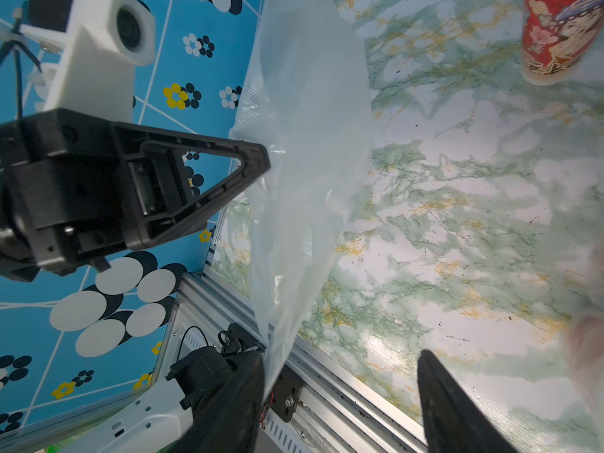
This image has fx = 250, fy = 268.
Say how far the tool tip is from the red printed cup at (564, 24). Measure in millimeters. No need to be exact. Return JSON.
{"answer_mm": 317}
